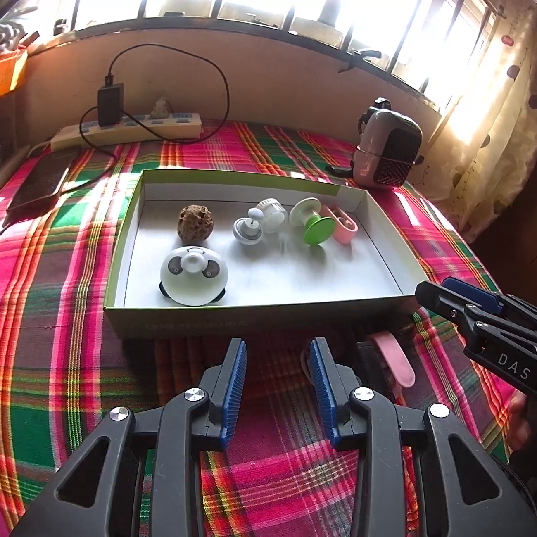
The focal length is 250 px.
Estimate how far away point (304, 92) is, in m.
0.43
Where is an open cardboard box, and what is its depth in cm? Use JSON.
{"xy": [236, 322], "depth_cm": 14.2}
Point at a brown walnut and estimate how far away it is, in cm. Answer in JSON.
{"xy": [195, 223], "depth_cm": 17.8}
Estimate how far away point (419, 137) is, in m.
0.31
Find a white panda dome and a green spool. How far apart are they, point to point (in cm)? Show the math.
White panda dome: pixel (193, 275), depth: about 15.4 cm
Green spool: pixel (314, 225), depth: about 21.1 cm
Gap in the image plane: about 9.5 cm
Depth gap = 21.1 - 15.4 = 5.7 cm
Straight-line distance = sqrt(gap in the image plane^2 + depth gap^2) = sqrt(9.5^2 + 5.7^2) = 11.1 cm
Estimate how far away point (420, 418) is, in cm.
6.6
